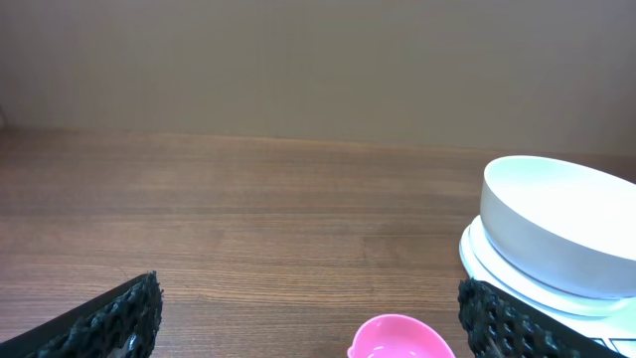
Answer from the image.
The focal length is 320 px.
To put the deep round white bowl at pixel (559, 207) dead centre, is aiming the camera a bit more to the right the correct fix? Answer in JSON.
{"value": "yes"}
Would the scale at pixel (601, 318) be right of centre in a horizontally flipped copy of this image? Answer in JSON.
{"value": "no"}
